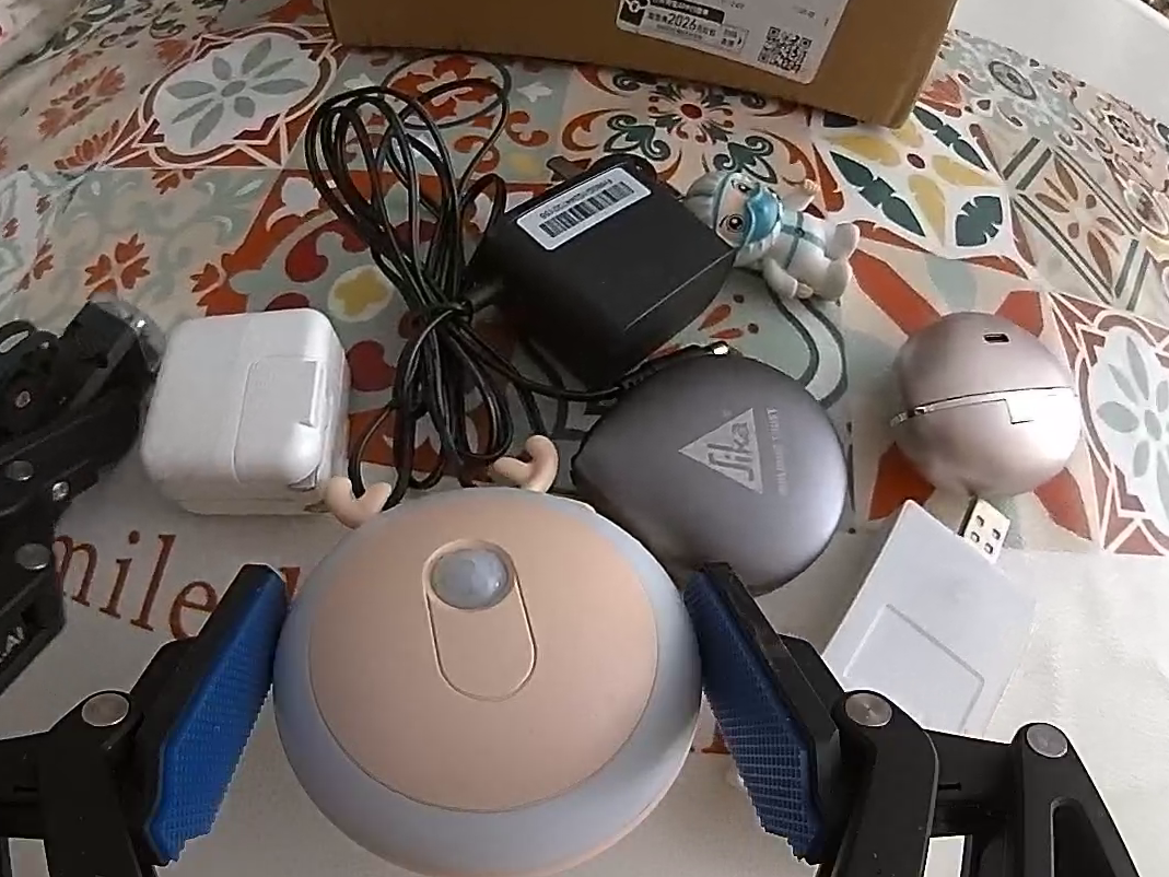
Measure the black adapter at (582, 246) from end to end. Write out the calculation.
Actual size ~ 4.8 cm
Opposite edges: (533, 197), (674, 337)
Apparent size = sqrt((674 - 533)**2 + (337 - 197)**2) = 199 px
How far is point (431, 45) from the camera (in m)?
0.233
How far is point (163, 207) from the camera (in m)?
0.216
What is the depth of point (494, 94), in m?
0.230
